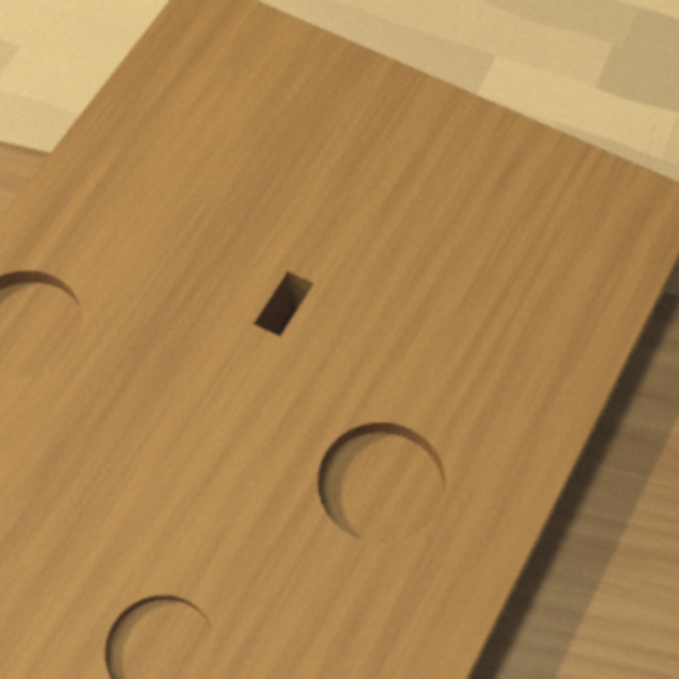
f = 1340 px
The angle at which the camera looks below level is 63 degrees.
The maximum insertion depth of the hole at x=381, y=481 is 0.6 cm.
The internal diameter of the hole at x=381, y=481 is 2.5 cm.
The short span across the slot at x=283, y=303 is 0.6 cm.
